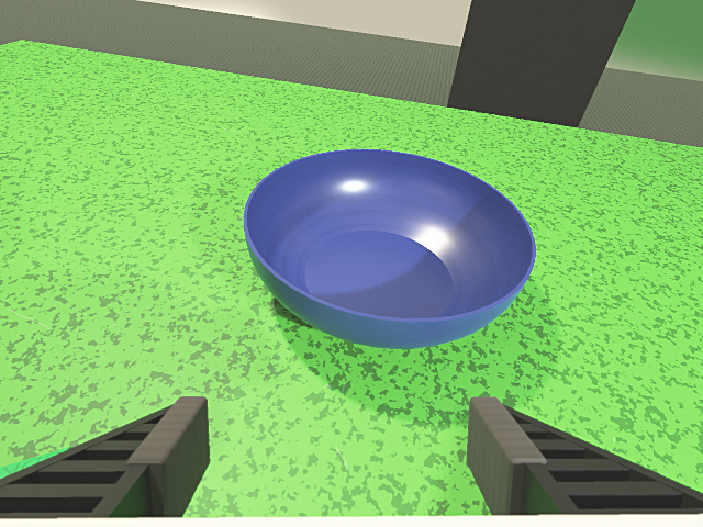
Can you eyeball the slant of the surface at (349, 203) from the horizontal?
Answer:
42 deg
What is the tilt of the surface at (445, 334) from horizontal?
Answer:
80 deg
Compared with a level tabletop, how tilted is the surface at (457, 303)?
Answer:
31 deg
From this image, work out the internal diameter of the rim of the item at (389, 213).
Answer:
139 mm
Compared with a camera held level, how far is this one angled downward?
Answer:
41 deg
